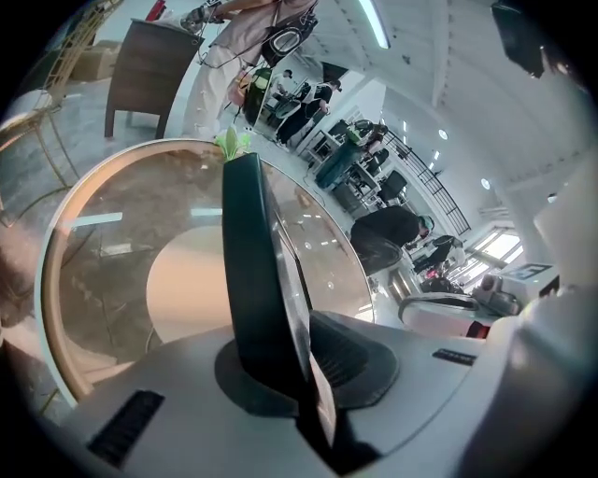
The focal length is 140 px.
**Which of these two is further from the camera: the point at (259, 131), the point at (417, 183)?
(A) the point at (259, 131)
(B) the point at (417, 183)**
B

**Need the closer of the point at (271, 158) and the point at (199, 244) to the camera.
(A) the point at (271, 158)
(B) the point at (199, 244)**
B

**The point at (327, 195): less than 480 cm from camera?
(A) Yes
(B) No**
A

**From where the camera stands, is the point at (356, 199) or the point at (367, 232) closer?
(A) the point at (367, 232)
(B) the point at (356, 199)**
A

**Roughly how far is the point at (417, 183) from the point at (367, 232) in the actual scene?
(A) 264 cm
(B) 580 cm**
B

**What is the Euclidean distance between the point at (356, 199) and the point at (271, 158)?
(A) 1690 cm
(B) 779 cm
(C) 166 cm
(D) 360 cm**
C

